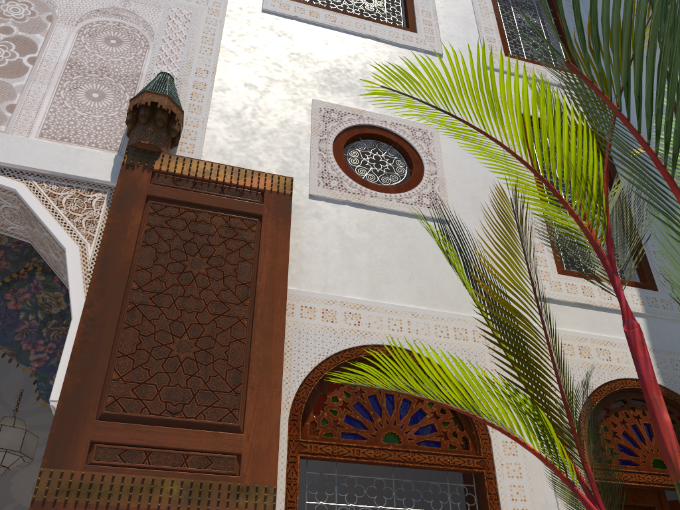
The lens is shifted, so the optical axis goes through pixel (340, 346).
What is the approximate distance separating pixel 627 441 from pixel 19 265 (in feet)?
7.16

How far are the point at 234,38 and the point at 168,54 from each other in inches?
13.0

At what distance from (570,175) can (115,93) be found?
5.39 ft

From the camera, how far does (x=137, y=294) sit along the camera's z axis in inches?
67.0

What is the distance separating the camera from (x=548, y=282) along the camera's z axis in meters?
2.25

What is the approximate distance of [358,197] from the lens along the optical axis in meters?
2.22

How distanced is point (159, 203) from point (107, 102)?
0.57m

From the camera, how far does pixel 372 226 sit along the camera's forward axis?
2175mm

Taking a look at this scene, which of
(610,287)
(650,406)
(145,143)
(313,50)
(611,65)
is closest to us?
(650,406)

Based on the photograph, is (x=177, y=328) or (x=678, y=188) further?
(x=177, y=328)

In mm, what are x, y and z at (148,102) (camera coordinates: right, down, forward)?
(-663, -846, 2014)

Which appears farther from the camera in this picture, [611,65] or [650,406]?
[611,65]

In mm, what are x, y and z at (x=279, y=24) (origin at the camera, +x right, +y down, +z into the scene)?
(-275, -1472, 2658)

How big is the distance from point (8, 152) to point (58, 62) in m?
0.51

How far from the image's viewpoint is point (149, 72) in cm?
227

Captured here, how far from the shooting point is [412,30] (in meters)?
2.92

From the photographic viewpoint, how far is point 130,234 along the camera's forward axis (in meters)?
1.79

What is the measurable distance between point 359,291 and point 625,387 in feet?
3.35

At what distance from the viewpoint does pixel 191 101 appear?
225 cm

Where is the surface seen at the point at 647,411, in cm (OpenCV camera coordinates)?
(110, 23, 208)

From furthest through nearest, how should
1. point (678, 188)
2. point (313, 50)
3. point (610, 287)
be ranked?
point (313, 50), point (610, 287), point (678, 188)

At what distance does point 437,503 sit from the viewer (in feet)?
13.7

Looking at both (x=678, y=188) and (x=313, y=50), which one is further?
(x=313, y=50)
